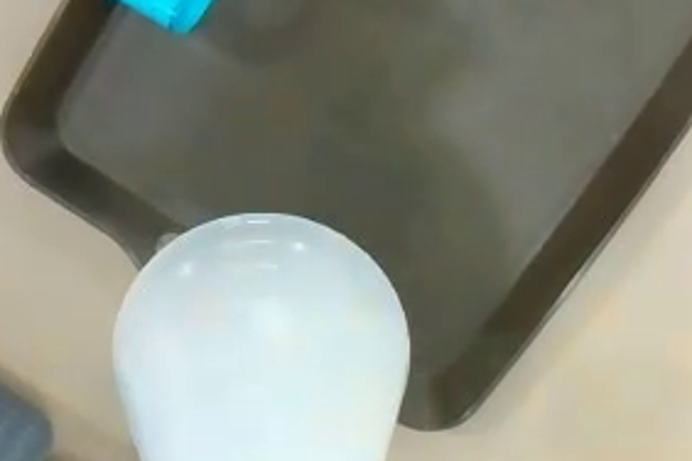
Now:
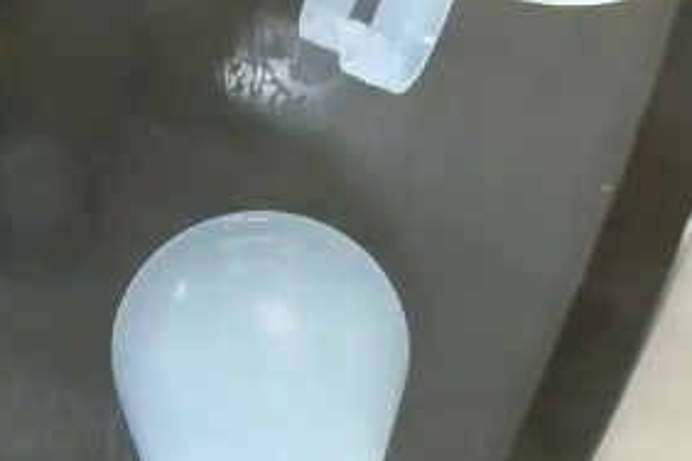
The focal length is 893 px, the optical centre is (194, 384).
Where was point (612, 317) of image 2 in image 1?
[595, 217]
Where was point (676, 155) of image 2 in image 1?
[661, 124]
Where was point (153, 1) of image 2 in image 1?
out of view
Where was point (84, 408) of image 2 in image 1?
[241, 154]
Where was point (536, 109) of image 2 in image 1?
[579, 69]
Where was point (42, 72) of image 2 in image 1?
out of view
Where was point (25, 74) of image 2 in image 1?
out of view
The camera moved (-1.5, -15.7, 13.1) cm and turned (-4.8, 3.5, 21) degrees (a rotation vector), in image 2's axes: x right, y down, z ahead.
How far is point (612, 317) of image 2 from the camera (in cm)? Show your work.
Same point in image 1: (595, 217)
Lens distortion: too large to triangulate
Estimated depth: about 28.0 cm
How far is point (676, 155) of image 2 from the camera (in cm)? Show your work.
Same point in image 1: (661, 124)
Lens distortion: too large to triangulate
Estimated depth: about 25.4 cm
